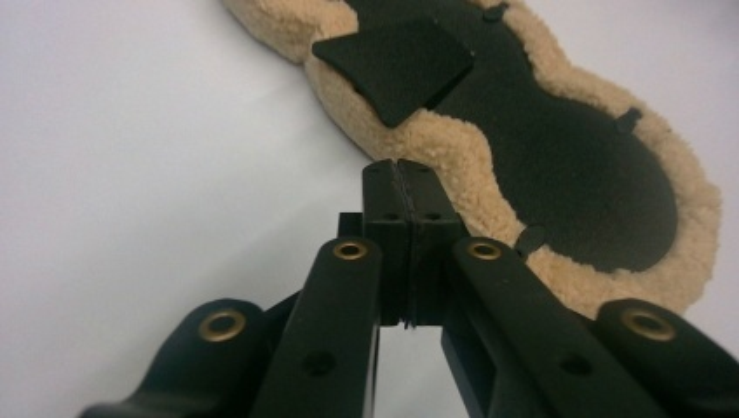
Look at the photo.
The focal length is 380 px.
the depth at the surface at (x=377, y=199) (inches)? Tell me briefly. Roughly 3.8 inches from the viewpoint.
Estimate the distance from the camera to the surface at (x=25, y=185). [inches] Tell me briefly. Depth: 5.8 inches.
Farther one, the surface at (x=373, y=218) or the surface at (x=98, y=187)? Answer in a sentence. The surface at (x=98, y=187) is further away.
